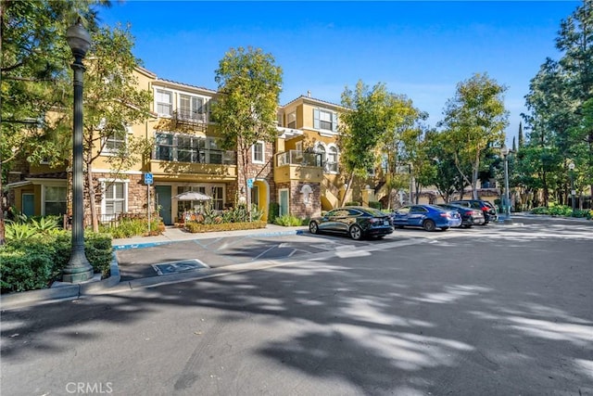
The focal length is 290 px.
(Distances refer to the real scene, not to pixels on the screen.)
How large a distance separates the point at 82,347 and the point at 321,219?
1191cm

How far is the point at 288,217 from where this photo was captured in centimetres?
1880

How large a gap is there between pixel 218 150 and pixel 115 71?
7338mm

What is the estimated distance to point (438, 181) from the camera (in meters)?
34.5

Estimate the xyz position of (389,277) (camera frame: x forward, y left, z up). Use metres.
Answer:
(6.62, -2.13, -1.82)

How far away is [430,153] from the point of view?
2994 cm

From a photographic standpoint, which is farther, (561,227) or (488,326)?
(561,227)

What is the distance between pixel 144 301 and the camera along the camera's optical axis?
5.20 m

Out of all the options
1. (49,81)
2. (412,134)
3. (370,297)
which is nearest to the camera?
(370,297)

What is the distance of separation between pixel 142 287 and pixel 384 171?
23419mm

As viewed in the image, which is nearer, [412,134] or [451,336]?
[451,336]

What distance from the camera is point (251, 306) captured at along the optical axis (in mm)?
4883

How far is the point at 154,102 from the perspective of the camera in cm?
1748

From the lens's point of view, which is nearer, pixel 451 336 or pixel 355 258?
pixel 451 336

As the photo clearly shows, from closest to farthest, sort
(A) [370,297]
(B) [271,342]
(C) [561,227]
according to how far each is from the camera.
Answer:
1. (B) [271,342]
2. (A) [370,297]
3. (C) [561,227]

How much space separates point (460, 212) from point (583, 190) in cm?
2948

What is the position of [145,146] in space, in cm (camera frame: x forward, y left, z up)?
(1494, 776, 263)

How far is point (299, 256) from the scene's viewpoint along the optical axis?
30.7 ft

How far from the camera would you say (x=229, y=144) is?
17.7m

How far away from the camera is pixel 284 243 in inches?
474

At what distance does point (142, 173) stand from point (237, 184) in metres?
5.69

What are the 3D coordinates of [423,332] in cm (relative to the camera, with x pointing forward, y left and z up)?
(387, -170, -179)

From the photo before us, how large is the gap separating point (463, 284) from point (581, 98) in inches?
1302
